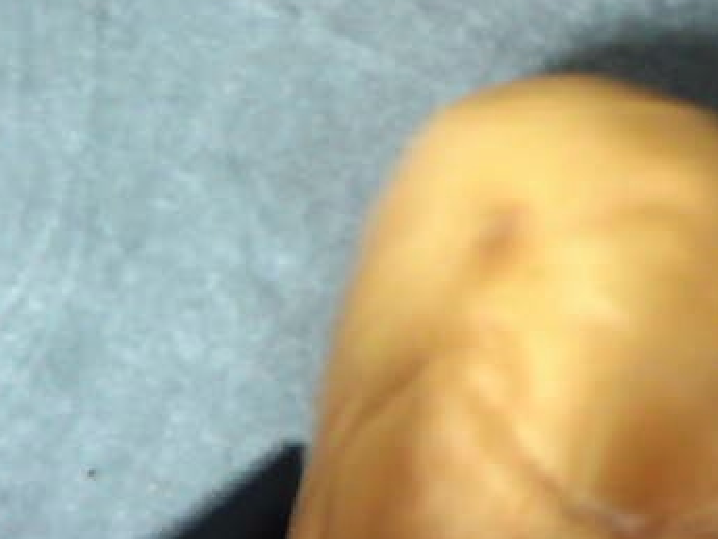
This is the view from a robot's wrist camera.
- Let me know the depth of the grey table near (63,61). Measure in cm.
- around 14.9 cm
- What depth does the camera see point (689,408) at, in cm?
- around 7.8 cm
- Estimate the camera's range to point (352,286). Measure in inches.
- around 3.9 in
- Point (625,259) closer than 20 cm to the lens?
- yes
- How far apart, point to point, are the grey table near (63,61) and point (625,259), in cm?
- around 10.1 cm
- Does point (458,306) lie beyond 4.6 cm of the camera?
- yes
